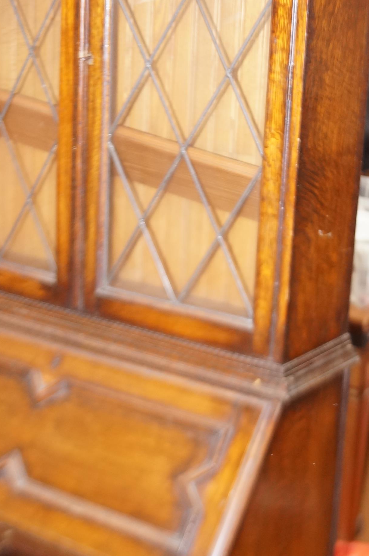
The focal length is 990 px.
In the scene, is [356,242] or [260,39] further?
[356,242]

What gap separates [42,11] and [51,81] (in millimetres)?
126

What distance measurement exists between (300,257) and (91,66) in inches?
19.3

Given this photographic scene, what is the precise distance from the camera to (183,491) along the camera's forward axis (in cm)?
161

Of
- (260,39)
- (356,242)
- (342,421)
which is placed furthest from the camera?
(356,242)

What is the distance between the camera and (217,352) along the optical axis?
169 centimetres

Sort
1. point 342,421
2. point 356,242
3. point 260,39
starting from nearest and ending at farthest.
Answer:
point 260,39
point 342,421
point 356,242

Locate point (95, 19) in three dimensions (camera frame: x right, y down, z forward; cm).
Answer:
(-15, -44, 168)

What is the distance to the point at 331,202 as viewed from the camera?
67.0 inches

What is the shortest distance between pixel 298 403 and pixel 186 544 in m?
0.31

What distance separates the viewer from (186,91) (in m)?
1.68

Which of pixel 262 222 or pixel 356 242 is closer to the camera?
pixel 262 222

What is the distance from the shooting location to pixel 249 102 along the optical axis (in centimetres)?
161

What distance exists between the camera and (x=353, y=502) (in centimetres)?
293

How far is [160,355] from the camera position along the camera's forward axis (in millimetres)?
1734

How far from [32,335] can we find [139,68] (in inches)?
21.3

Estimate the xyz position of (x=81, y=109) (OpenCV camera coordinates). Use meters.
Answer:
(-0.18, -0.30, 1.74)

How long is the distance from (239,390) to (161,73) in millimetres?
551

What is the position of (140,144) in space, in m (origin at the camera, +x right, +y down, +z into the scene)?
(-0.08, -0.23, 1.73)

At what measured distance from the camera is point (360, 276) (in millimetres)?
2790

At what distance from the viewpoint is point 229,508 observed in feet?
5.15

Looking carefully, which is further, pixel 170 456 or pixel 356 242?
pixel 356 242

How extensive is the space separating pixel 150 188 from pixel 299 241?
286 millimetres
